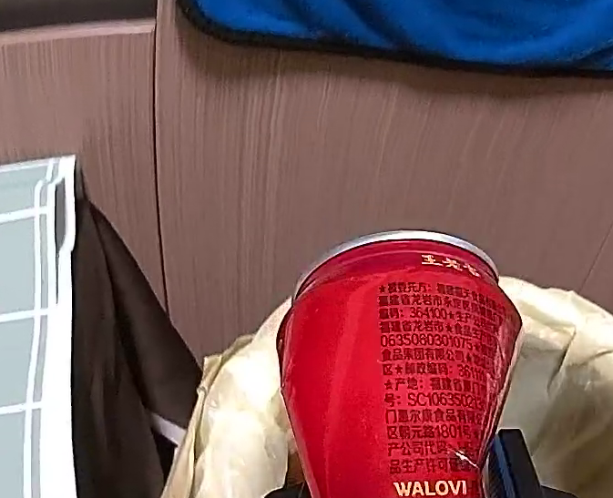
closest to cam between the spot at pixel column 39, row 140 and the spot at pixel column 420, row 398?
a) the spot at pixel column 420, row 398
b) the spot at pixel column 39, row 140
a

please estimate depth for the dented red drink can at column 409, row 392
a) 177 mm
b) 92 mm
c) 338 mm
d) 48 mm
b

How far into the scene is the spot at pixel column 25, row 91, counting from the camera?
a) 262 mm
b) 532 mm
a

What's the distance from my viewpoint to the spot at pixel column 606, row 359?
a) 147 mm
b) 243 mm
b

